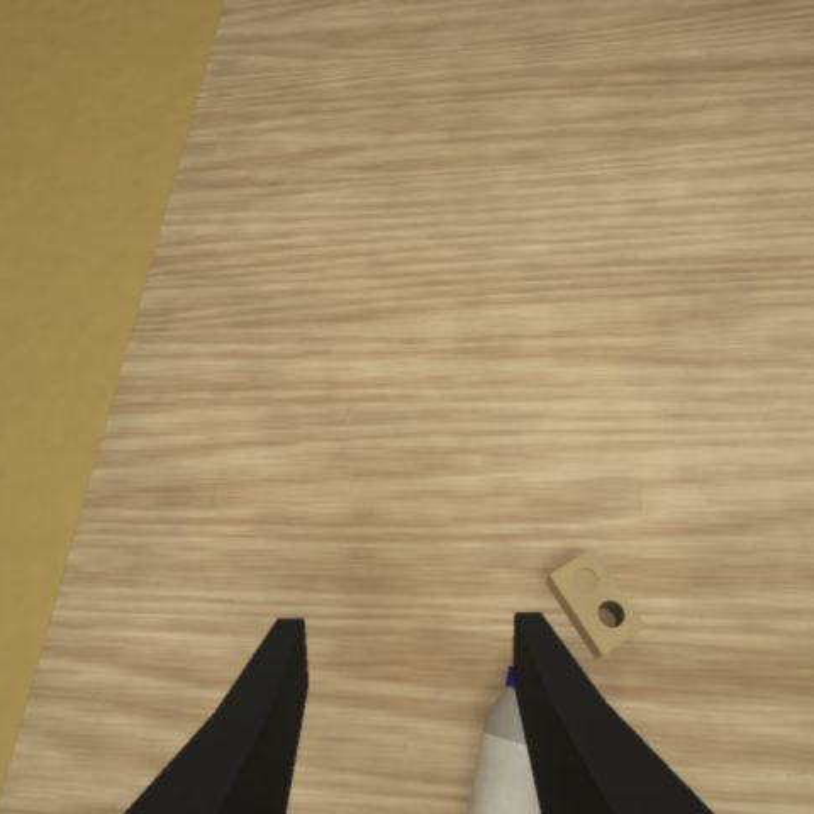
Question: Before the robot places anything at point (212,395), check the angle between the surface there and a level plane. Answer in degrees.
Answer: 0

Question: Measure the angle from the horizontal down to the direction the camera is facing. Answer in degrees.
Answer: 63

